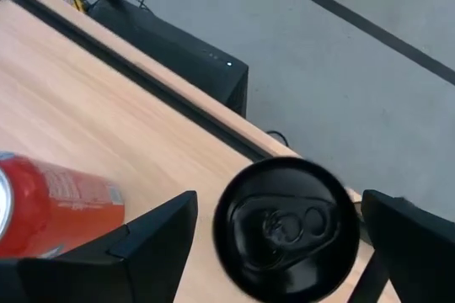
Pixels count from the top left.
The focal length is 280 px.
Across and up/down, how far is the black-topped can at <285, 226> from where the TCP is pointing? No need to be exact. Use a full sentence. The alignment correction needed for the black-topped can at <285, 226> in the tool frame is 1 millimetre to the right and 12 millimetres down.
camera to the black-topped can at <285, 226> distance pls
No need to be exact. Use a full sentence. From the look of it, the black-topped can at <285, 226> is 112 millimetres from the camera.
